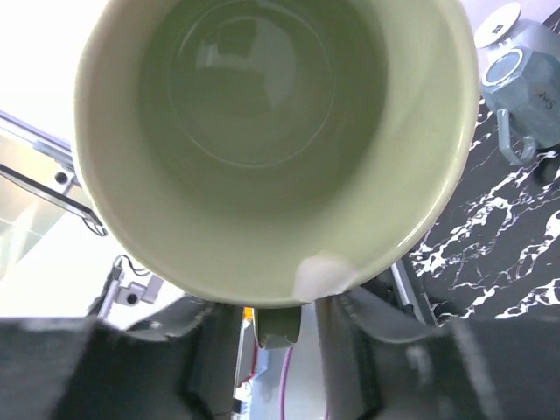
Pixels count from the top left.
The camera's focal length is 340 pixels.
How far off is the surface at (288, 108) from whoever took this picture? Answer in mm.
about 144 mm
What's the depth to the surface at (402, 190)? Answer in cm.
about 10.2 cm
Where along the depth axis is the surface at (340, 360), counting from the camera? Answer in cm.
about 6.2 cm
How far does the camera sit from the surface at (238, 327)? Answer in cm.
about 10.1 cm
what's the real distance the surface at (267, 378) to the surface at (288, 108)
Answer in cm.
about 71.1 cm
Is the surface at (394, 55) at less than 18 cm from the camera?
yes
